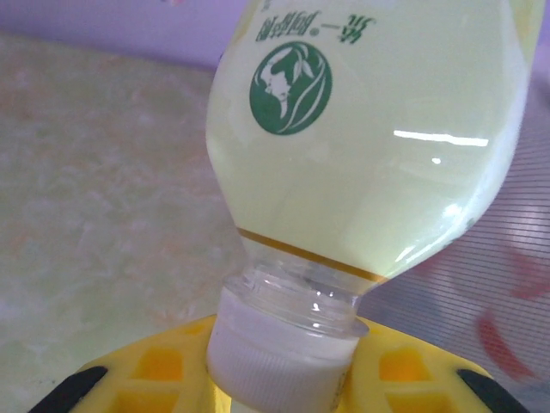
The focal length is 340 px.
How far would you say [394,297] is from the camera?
26.0 cm

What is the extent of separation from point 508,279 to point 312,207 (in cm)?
18.7

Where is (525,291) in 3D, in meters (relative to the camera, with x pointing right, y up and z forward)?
(0.140, -0.047, 0.186)

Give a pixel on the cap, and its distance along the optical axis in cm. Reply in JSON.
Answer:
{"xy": [279, 362], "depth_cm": 6.0}

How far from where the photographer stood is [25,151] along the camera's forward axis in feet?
0.97

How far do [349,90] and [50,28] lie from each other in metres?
0.48

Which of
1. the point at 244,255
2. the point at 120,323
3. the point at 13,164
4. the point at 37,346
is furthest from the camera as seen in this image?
the point at 244,255

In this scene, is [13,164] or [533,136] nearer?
[533,136]

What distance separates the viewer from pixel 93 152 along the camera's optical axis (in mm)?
334

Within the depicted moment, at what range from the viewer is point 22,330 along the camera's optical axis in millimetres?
224

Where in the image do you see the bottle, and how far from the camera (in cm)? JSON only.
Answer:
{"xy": [369, 129], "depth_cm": 5.9}

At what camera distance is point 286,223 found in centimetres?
6.7

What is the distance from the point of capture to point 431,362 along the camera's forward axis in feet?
0.21

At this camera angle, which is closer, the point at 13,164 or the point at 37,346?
the point at 37,346

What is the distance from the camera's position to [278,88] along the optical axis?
0.07m

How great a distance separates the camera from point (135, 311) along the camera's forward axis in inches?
10.63

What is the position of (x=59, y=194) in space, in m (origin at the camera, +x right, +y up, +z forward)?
(-0.187, 0.011, 0.291)

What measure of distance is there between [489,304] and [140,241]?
0.27m

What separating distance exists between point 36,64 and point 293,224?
41.8cm
